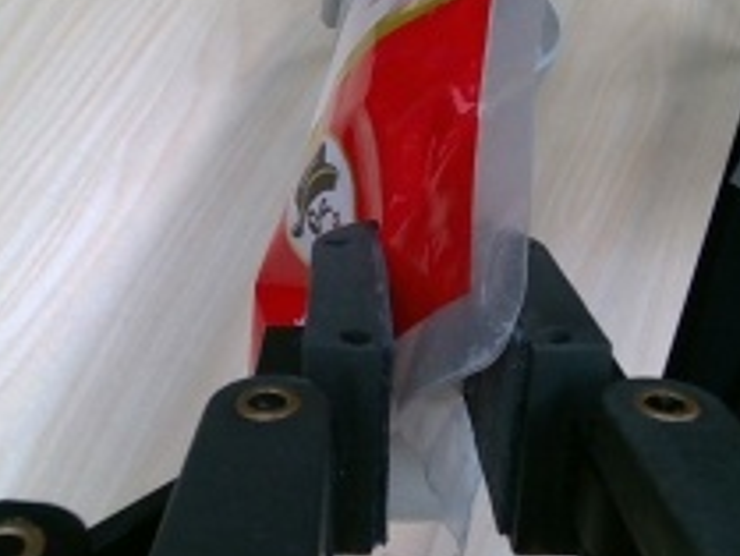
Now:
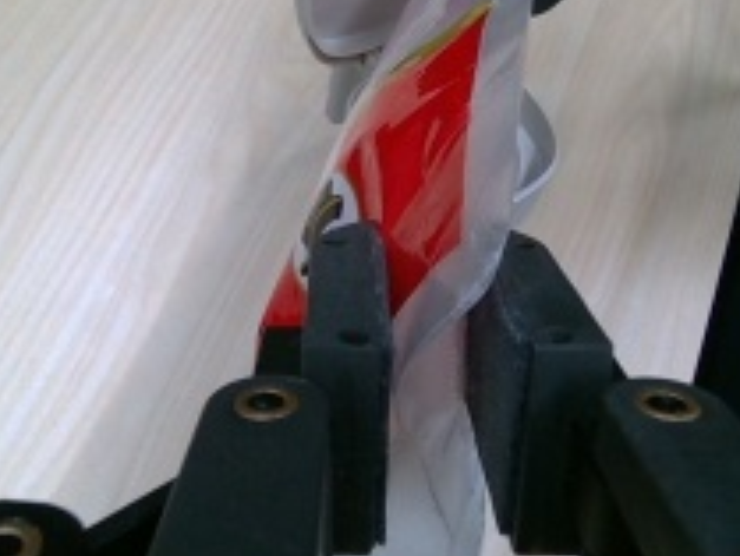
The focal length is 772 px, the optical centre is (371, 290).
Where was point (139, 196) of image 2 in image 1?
[121, 88]
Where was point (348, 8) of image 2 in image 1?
out of view
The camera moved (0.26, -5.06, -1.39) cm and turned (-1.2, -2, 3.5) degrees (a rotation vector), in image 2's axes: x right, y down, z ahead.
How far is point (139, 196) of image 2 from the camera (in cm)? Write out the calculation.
Same point in image 1: (121, 88)
Lens distortion: small
With the camera's turn undone = (121, 88) rotated by (1.2, 2, -3.5) degrees = (137, 88)
Shift in y = 88 - 196 = -108 px
Pixels from centre = 88 - 290 = -202 px
Depth = (focal length · move down - pixels from centre · move ahead) / shift = (772 · (-5.06) - (-202) · (-1.39)) / (-108) = (-3906.32 - 280.78) / (-108) = -4187.1 / (-108) = 38.8 cm
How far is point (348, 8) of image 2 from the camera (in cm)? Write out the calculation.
Same point in image 1: out of view, so can't triangulate
Depth ≈ 28.7 cm
